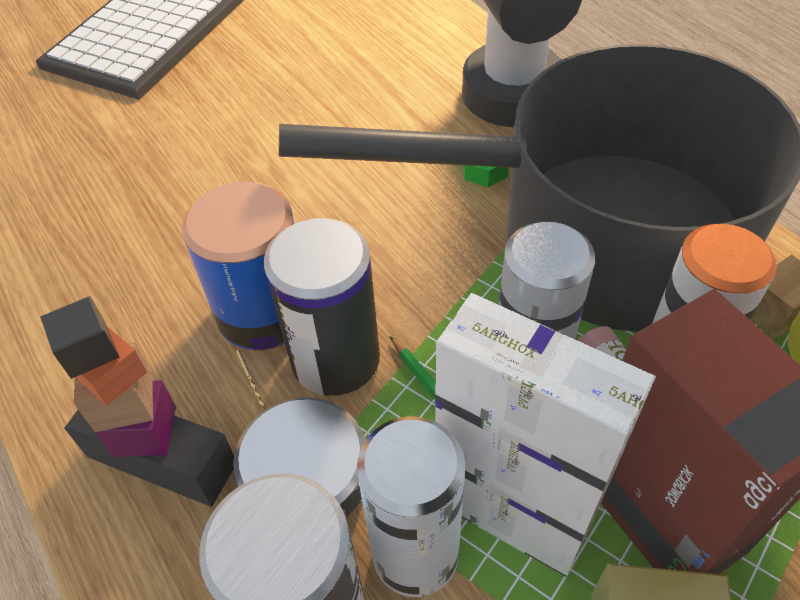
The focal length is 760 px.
<question>Out of pixel (386, 581) and the pot at pixel (617, 161), which is closer in?</question>
<answer>pixel (386, 581)</answer>
<question>Out of pixel (752, 540) and the box at pixel (708, 439), which is closer in?</question>
<answer>the box at pixel (708, 439)</answer>
<question>Out of the can at pixel (412, 503) and pixel (139, 86), which is closer in?</question>
<answer>the can at pixel (412, 503)</answer>
<question>Out of pixel (74, 57) and pixel (185, 503), which is closer in?</question>
<answer>pixel (185, 503)</answer>
<question>Out of pixel (649, 427) and pixel (7, 585), which is closer in?</question>
<answer>pixel (649, 427)</answer>
<question>Please determine how far apart the can at pixel (412, 503) and the pot at pixel (617, 161) are. In centimetres, please. No need to be exact. Say it as you would aloud.</question>
<answer>forty-three centimetres</answer>
<question>Determine the distance from pixel (74, 57) to the box at pixel (708, 439). In centimetres, please. No need to be exact. Say it as you would aloud.</question>
<answer>seventy-two centimetres</answer>
